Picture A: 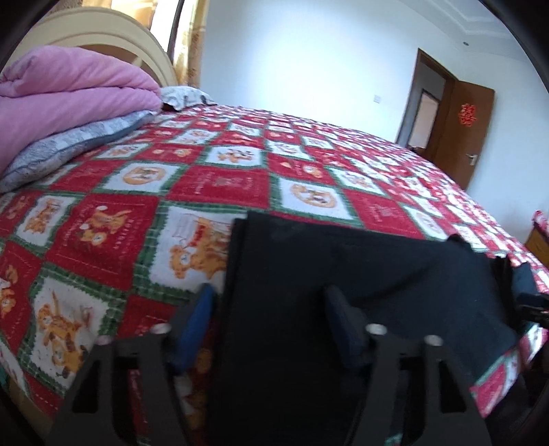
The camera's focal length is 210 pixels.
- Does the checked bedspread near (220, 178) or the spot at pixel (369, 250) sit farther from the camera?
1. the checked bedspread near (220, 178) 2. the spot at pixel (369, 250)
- 1
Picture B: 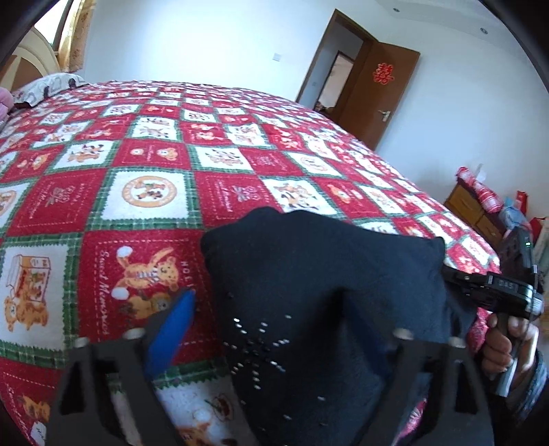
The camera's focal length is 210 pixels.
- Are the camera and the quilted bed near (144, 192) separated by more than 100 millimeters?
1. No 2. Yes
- 2
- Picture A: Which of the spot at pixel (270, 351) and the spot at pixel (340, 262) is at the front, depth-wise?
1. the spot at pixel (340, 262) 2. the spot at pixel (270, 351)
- 2
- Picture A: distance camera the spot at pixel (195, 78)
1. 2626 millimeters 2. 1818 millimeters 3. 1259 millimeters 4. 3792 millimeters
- 3
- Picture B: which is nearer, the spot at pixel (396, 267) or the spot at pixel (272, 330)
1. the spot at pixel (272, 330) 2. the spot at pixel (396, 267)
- 1
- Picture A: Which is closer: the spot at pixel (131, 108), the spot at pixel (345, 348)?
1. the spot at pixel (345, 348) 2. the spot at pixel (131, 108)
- 1
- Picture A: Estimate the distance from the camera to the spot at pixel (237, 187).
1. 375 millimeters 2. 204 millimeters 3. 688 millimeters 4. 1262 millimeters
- 2
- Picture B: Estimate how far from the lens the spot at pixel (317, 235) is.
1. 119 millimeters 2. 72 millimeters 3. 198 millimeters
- 1
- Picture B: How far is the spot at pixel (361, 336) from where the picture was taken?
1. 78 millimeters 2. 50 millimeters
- 1
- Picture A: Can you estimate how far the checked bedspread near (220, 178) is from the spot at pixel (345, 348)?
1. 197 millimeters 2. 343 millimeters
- 1
